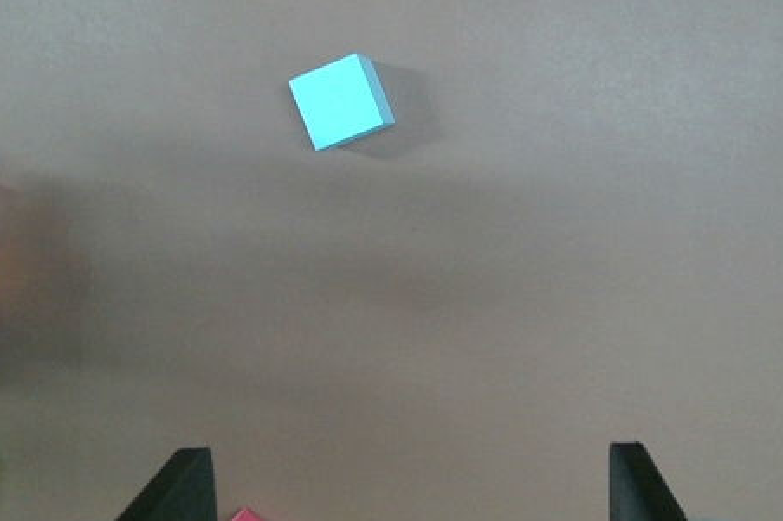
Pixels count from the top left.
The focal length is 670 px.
The up/down move of the end effector in its own frame that lines it up with the blue block seen at (x=340, y=94) is 10.6 centimeters up.
The left/right displacement of the blue block seen at (x=340, y=94) relative to the tool tip is 7.7 centimeters to the left.
To be level with the blue block seen at (x=340, y=94), the gripper must still advance 37.5 centimeters.
